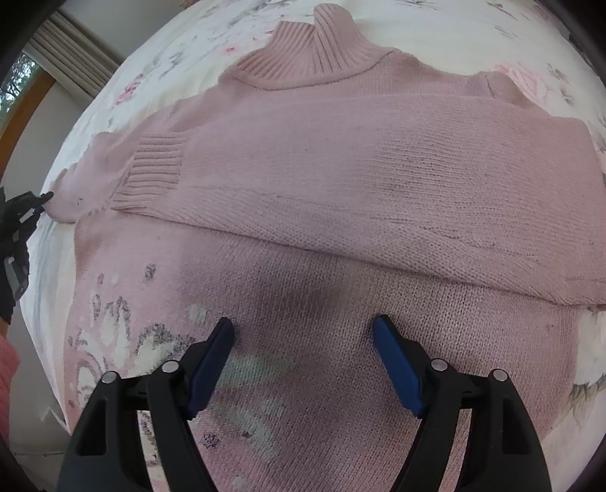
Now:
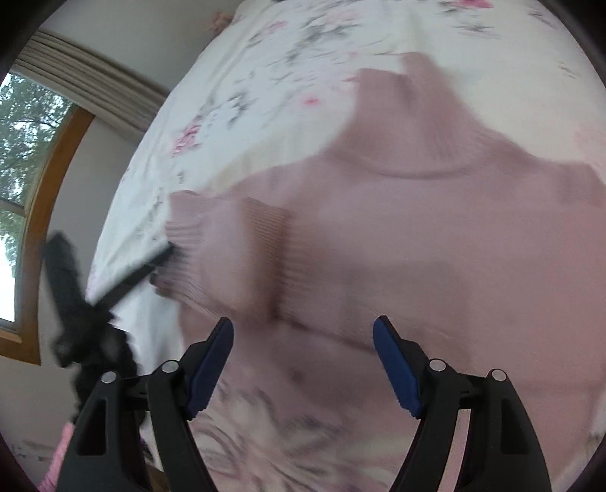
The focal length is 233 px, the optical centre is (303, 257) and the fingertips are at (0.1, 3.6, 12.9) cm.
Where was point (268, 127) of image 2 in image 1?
[186, 72]
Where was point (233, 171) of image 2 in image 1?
[150, 108]
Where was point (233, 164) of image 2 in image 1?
[151, 103]
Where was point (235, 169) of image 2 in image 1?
[151, 106]
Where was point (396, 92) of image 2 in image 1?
[303, 36]
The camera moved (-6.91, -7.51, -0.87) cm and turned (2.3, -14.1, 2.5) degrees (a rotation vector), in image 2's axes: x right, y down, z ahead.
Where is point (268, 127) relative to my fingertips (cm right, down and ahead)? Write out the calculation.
Match in image 1: (186, 72)
Lens distortion: too large to triangulate
Depth by eye ≈ 27.7 cm
Right of the camera ≈ -4.7 cm
Down from the camera ≈ -17.6 cm
Offset = (right, down, depth) - fingertips = (-4.7, -17.6, 27.7) - (0.1, 3.6, 12.9) = (-4.8, -21.2, 14.8) cm
Between the fingers? no
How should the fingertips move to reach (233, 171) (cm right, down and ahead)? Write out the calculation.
Match in image 1: (150, 108)
Lens distortion: too large to triangulate
Depth by eye ≈ 28.5 cm
Right of the camera ≈ -9.2 cm
Down from the camera ≈ -11.4 cm
Offset = (right, down, depth) - fingertips = (-9.2, -11.4, 28.5) - (0.1, 3.6, 12.9) = (-9.3, -15.0, 15.6) cm
Between the fingers? no
